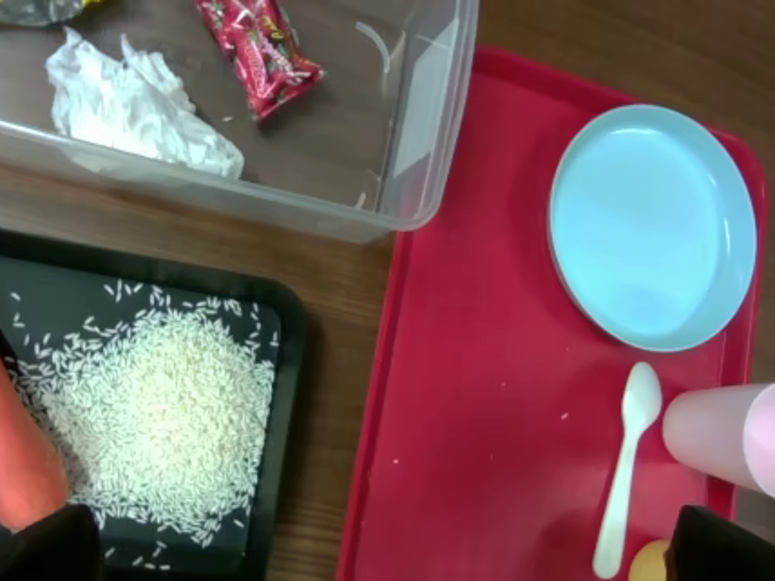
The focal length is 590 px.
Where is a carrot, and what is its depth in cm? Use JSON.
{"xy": [17, 467], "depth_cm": 29.3}
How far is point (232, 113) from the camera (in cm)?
37.1
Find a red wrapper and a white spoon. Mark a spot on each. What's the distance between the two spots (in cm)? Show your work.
Red wrapper: at (250, 28), depth ≈ 35.0 cm
White spoon: at (645, 391), depth ≈ 43.6 cm
Offset in the image plane ≈ 35.6 cm
Depth offset = 43.6 - 35.0 = 8.6 cm
Straight-line distance = √(offset in the image plane² + depth offset²) = √(35.6² + 8.6²) = 36.6 cm
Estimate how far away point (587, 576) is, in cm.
41.8
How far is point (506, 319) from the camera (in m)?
0.41
